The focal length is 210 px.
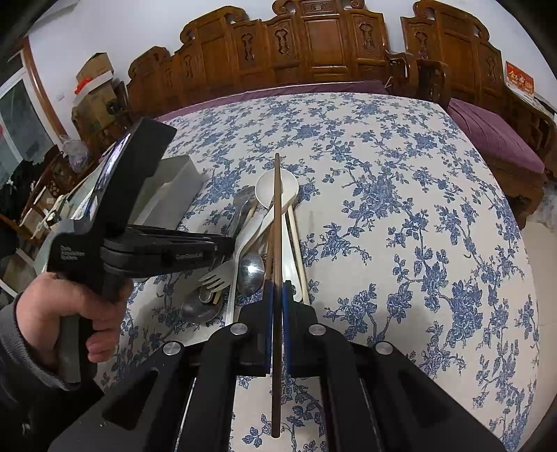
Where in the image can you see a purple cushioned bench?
(494,139)

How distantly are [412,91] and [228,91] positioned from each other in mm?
1128

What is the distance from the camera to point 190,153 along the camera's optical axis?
43.9 centimetres

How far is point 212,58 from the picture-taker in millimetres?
1019

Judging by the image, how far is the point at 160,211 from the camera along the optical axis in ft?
0.839

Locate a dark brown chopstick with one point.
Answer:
(277, 243)

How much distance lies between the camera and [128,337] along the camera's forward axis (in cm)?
19.6

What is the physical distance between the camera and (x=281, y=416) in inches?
5.07

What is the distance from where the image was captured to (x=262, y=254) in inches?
8.93

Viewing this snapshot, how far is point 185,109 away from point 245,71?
516mm

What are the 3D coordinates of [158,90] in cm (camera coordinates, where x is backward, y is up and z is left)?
(-125.5, 117.9, 97.3)

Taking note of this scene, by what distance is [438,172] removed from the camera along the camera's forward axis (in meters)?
0.248

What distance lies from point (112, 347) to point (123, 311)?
38mm

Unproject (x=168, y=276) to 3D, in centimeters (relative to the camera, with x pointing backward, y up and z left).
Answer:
(-24.0, -5.2, 13.5)

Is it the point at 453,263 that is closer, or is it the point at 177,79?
the point at 453,263

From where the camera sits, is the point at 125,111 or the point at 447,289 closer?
the point at 447,289

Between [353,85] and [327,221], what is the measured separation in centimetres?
102.1

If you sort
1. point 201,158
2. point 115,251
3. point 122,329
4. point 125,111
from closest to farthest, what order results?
point 115,251 < point 122,329 < point 201,158 < point 125,111

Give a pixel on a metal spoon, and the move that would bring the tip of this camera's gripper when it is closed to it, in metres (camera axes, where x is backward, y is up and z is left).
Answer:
(250, 272), offset (-0.086, -0.002, 0.028)

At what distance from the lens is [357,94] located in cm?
48.9

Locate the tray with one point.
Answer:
[173, 180]
